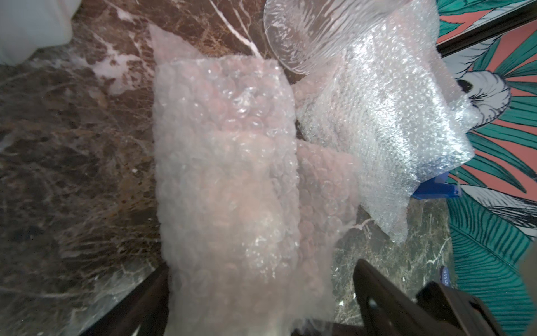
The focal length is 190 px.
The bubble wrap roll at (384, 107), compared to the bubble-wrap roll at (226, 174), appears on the right side in the image.
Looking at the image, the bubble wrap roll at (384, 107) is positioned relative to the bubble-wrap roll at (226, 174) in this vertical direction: up.
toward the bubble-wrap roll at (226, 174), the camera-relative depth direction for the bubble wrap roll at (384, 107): closer
